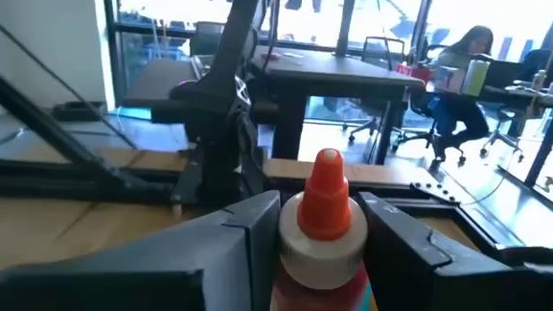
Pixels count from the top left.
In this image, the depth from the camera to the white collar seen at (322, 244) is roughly 0.09 meters.
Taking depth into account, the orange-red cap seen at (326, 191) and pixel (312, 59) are 0.98 meters apart.
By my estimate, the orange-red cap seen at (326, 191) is 0.08 meters from the camera.
